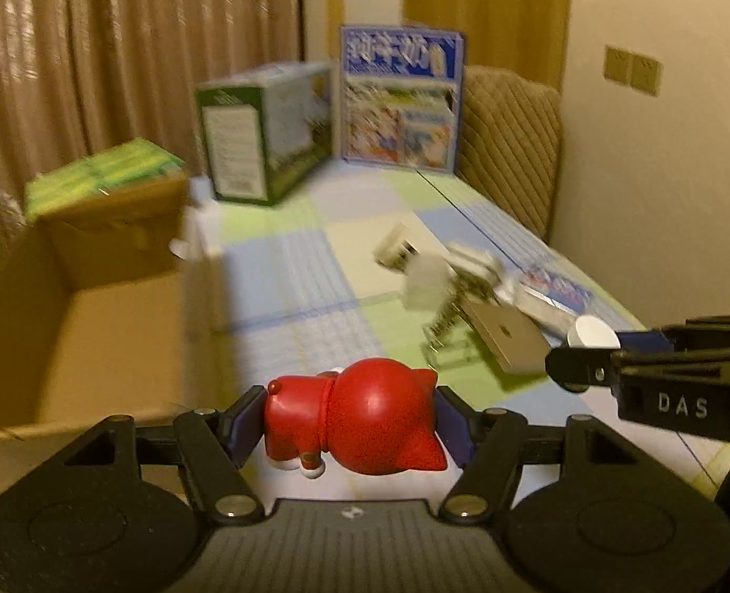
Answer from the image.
**Q: distance between the surface at <175, 94> and the small white-capped jar @ <592, 334> (cm)?**
154.2

**From the camera, how far is the cardboard box @ <115, 300> (cm)?**
41.5

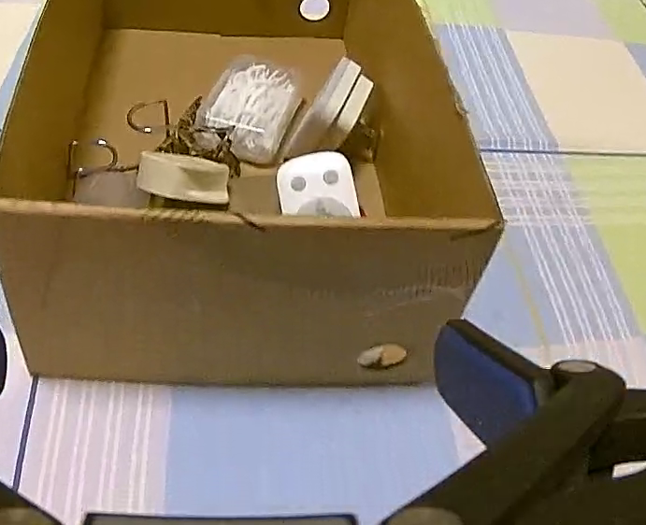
**Q: distance between the beige fitting @ <186, 178> and the surface at <264, 297> (cm)?**
10.8

**From the camera, how far is the beige fitting @ <186, 178> (cm)?**
36.9

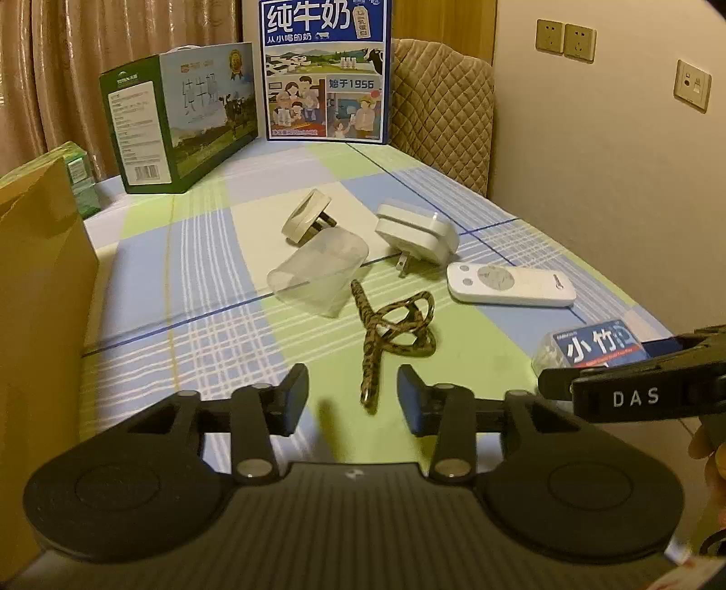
**Q: distance between the surface at <353, 218> and the round beige plug @ <306, 216> (cm)?**
7.6

**From the camera, how far is the surface at <463, 184> (cm)?**
81.1

